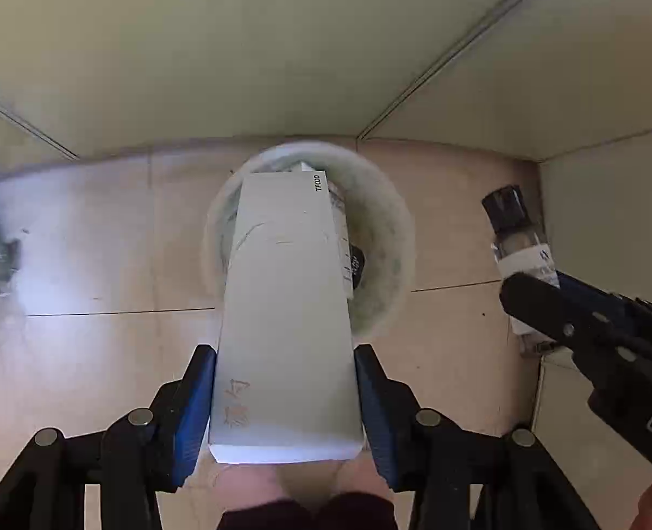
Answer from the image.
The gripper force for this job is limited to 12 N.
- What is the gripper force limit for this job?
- 12 N
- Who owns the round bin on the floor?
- Can't tell from the photo.
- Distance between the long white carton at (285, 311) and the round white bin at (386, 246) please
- 19.2 cm.
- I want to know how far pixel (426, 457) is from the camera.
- 6.5 cm.
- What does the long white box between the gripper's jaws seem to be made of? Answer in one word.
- Cardboard
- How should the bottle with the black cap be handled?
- Hold it upright and grip it gently around the body so it doesn't slip or spill.
